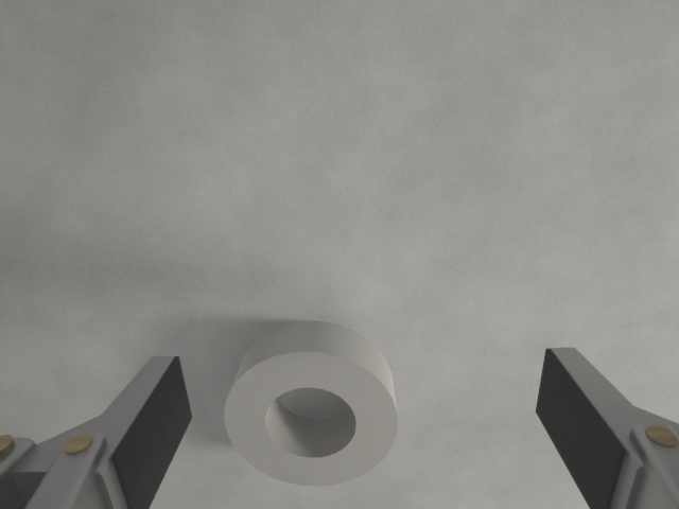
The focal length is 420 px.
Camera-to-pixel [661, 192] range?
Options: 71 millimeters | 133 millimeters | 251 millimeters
133 millimeters
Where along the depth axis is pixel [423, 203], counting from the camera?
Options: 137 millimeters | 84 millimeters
137 millimeters
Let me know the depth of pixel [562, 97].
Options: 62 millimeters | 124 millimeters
124 millimeters
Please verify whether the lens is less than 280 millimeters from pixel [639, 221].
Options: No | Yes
Yes
